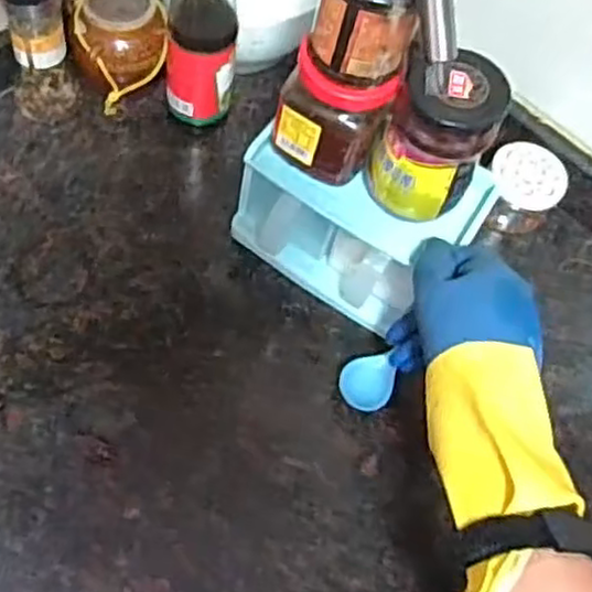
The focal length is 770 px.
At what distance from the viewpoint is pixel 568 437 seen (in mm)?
629

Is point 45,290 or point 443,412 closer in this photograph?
point 443,412

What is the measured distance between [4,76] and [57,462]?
1.140 ft

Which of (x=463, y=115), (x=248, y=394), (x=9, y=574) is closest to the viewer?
(x=463, y=115)

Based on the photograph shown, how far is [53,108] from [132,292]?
0.198m

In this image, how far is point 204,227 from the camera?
2.136 ft

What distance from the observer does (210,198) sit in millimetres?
664

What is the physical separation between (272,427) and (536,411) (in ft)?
0.641

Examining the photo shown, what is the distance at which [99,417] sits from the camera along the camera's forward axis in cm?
56.7

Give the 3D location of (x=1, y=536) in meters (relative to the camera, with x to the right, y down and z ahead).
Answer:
(-0.201, 0.162, 0.528)

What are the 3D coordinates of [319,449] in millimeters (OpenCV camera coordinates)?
(15, 111, 590)

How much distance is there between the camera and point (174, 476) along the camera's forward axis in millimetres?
560

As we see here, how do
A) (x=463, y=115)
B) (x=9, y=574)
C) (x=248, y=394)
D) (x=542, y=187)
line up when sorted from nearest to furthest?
(x=463, y=115) → (x=9, y=574) → (x=248, y=394) → (x=542, y=187)

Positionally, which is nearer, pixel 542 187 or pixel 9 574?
pixel 9 574

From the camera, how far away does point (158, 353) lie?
596 mm

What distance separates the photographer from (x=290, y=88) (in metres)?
0.518

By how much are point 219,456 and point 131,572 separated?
9.7 centimetres

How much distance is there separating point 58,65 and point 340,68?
0.939 feet

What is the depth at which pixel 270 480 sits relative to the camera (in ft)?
1.887

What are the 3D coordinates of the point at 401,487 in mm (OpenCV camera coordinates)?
(74, 135, 584)

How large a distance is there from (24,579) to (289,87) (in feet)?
1.229

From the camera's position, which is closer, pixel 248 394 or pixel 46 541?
pixel 46 541

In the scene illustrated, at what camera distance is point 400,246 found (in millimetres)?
575
